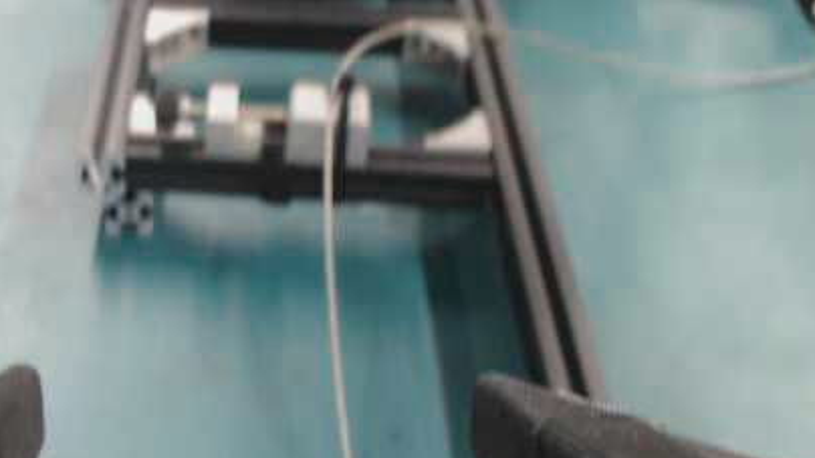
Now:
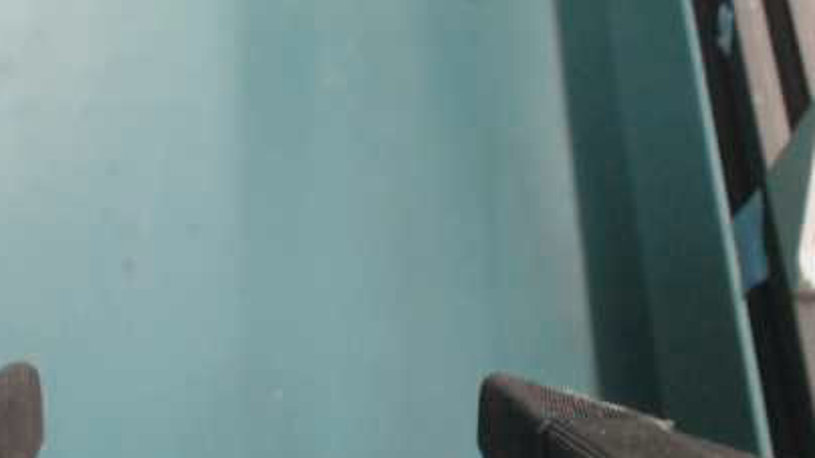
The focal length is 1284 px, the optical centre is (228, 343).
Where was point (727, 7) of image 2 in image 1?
hidden
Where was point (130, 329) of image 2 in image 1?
out of view
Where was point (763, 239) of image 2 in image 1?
out of view
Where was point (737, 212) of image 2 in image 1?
out of view
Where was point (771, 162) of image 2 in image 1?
out of view
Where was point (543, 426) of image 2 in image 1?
on the gripper
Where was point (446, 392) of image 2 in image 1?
out of view
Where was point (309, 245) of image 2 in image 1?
out of view
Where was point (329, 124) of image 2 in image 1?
out of view
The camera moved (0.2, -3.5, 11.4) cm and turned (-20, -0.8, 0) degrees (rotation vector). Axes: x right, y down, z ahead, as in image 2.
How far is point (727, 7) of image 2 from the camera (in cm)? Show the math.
In image 1: hidden, so can't triangulate
Depth ≈ 27.9 cm
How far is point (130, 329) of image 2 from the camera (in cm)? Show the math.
In image 1: out of view, so can't triangulate
Depth ≈ 27.6 cm
